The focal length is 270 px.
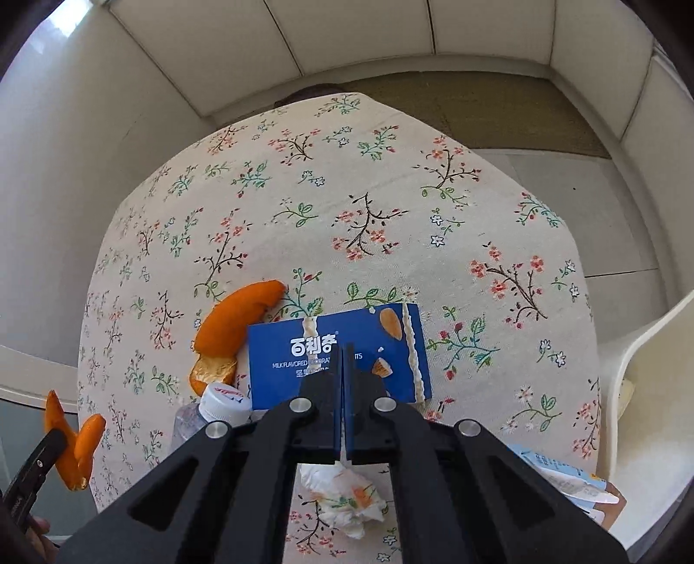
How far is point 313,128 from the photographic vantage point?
227mm

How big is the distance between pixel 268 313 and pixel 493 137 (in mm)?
612

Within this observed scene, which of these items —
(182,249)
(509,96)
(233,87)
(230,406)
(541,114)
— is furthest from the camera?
(233,87)

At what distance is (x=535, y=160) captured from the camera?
426mm

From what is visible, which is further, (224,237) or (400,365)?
(224,237)

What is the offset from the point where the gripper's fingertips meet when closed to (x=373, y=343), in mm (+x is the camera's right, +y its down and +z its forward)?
(16, -7, 8)

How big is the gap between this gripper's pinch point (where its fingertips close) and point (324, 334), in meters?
0.023

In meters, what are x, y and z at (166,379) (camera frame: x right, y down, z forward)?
(-0.157, 0.082, 0.191)

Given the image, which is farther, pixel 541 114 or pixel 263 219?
pixel 541 114

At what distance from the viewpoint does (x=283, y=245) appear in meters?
0.193

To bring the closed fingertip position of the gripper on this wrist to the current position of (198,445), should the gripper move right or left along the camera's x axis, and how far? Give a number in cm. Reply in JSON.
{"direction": "left", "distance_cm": 4.0}

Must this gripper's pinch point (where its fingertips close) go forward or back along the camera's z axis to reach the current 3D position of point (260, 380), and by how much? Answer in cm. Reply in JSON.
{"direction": "forward", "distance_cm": 1.9}

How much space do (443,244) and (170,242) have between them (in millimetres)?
250

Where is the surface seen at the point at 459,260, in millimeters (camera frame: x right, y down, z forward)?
(74, -17, 157)

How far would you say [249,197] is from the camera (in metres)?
0.216

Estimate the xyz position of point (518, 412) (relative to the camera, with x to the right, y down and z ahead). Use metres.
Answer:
(0.102, 0.072, 0.117)

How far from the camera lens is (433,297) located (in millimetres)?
154

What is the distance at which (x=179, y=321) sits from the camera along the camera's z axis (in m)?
0.203

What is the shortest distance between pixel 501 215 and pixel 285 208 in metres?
0.164

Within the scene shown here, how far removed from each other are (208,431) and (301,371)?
8.3 cm

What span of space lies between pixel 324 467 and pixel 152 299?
22.2 centimetres

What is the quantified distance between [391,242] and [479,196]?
79 millimetres

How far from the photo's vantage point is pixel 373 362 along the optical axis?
134 mm

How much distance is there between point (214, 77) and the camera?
568 millimetres

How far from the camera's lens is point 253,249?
19.8 centimetres

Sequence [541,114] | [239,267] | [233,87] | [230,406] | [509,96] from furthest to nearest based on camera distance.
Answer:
[233,87], [509,96], [541,114], [239,267], [230,406]
